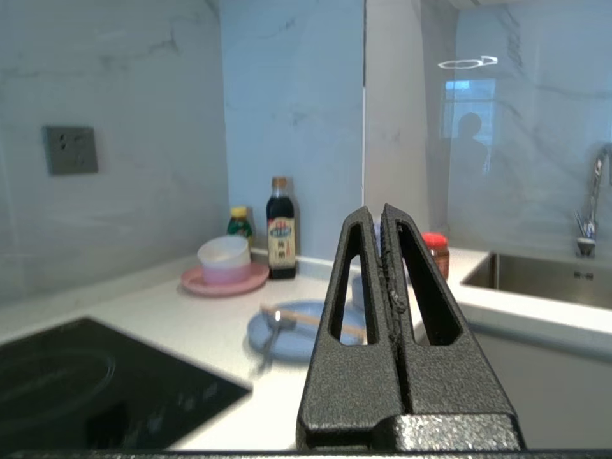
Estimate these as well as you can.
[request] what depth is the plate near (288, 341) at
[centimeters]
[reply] Approximately 68.8 cm.
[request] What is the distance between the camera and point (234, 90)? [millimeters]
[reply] Somewhere near 1053 mm.
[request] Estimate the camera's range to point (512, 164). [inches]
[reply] Roughly 50.4 in.
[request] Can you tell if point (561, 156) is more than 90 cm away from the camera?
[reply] yes
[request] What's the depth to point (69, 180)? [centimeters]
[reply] About 81.9 cm from the camera.
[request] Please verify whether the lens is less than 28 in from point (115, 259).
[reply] no
